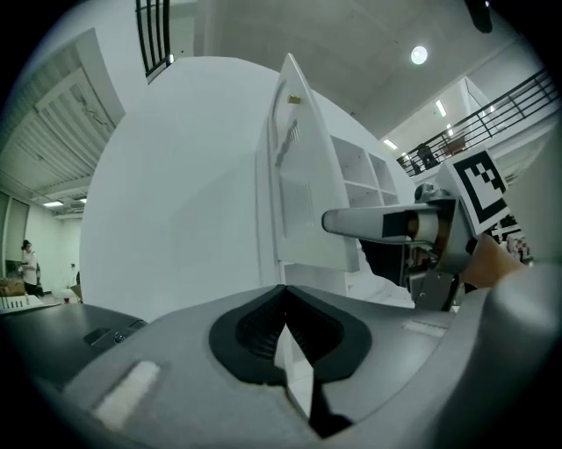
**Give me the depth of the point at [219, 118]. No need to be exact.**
28 in

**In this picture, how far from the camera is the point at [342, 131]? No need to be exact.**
44 in

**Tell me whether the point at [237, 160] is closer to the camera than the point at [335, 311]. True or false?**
False

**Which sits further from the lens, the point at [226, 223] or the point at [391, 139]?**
The point at [391, 139]

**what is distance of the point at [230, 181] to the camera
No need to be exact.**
26 in

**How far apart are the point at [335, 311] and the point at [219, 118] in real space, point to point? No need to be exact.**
43 in

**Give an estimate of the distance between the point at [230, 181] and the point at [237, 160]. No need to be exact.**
6 in

